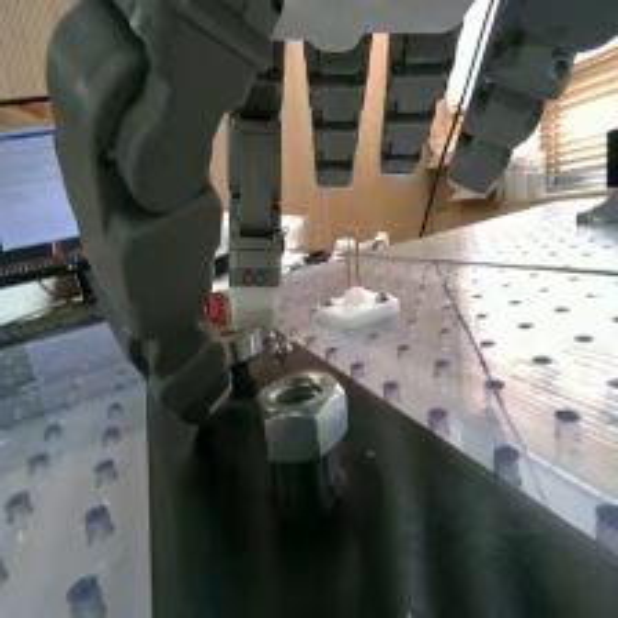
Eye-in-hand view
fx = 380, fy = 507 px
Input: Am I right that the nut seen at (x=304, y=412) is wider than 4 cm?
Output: No
